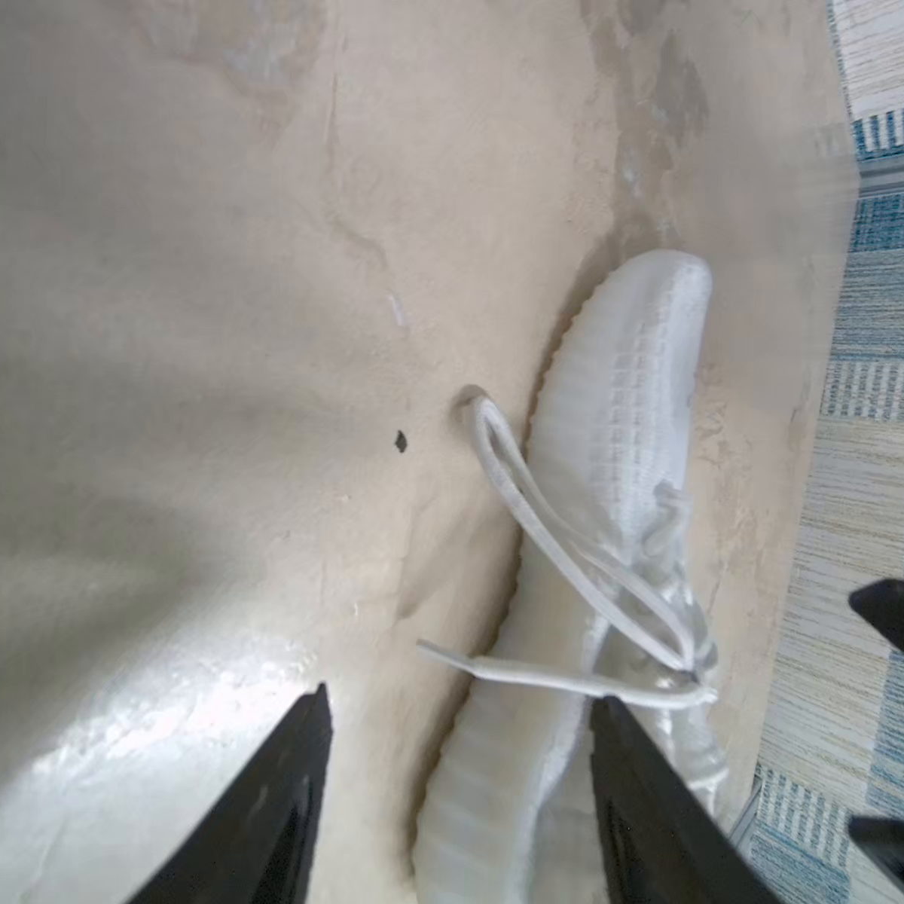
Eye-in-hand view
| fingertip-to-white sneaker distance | 8.9 centimetres |
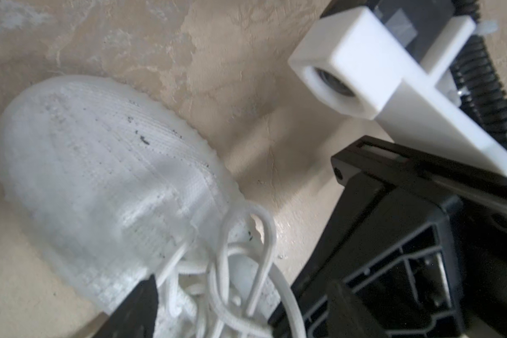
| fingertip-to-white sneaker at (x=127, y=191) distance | 7.1 centimetres |
